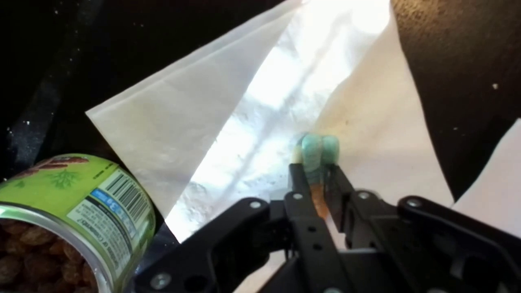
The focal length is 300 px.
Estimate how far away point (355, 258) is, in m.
0.09
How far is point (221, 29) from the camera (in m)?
0.16
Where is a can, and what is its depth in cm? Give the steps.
Pixel: (75, 195)
Edge pixels: (28, 169), (143, 253)
Size in the image = √((143 − 28)² + (253 − 169)²) = 142 px
True size ≈ 7.3 cm
Distance = focal length × true size / size in the image = 300 × 7.3 / 142 = 15.4 cm
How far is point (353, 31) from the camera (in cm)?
15.6
